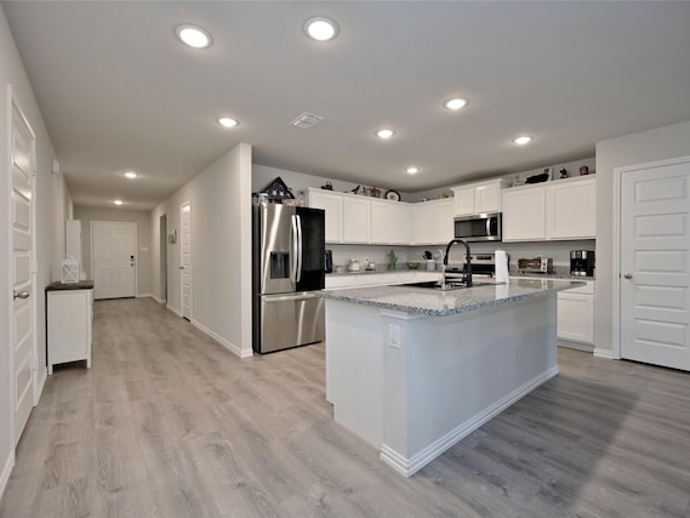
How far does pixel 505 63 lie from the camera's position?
2202 mm

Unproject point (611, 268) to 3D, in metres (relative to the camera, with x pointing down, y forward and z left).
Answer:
(0.11, 3.69, -2.94)

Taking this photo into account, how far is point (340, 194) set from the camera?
508 centimetres

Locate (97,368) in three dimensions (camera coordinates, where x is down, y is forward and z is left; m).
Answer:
(1.12, 3.47, 2.55)

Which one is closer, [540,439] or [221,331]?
[540,439]

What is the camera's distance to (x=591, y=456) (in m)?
1.93

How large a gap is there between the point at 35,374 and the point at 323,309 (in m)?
2.79

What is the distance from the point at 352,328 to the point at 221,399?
1.36 meters

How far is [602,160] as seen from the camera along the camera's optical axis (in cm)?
374

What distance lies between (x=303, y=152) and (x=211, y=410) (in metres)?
2.94

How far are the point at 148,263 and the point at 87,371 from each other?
252 inches

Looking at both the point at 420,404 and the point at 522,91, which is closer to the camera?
the point at 420,404

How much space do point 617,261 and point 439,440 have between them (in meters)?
3.10

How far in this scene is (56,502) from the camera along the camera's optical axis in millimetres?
1592

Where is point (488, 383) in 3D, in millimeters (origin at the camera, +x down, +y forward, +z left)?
(890, 2385, -1019)

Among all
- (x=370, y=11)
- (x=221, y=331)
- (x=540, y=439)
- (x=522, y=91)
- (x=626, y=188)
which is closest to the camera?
(x=370, y=11)

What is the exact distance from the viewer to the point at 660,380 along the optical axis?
122 inches

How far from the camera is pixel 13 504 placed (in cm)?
158

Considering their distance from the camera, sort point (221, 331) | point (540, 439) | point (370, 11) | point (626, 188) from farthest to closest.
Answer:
point (221, 331) → point (626, 188) → point (540, 439) → point (370, 11)

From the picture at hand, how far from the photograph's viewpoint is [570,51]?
207 centimetres

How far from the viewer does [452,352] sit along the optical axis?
6.81 ft

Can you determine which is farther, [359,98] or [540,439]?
[359,98]

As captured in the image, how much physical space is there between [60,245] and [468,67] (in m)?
5.34
